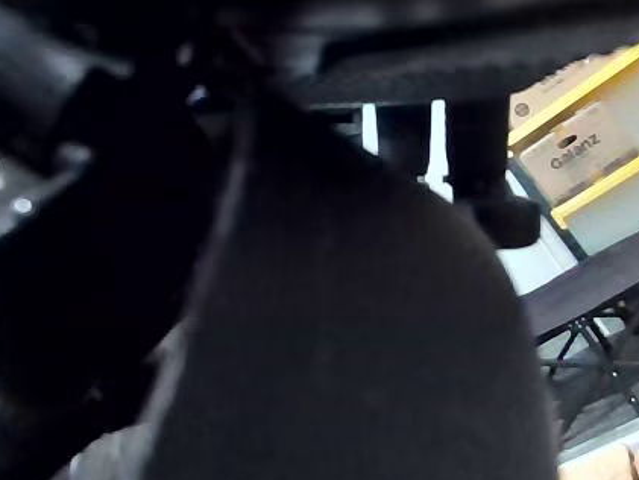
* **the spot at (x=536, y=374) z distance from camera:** 6.7 cm
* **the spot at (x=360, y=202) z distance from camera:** 6.4 cm
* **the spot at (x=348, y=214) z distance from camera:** 6.3 cm
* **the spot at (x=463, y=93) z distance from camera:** 6.9 cm
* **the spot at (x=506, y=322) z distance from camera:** 6.6 cm
